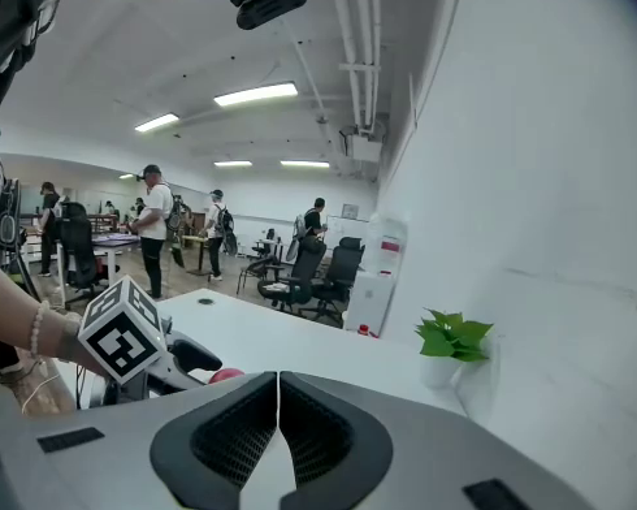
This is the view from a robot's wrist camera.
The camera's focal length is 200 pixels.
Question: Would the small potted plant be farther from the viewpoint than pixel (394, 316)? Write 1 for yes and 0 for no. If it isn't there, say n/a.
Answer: 0

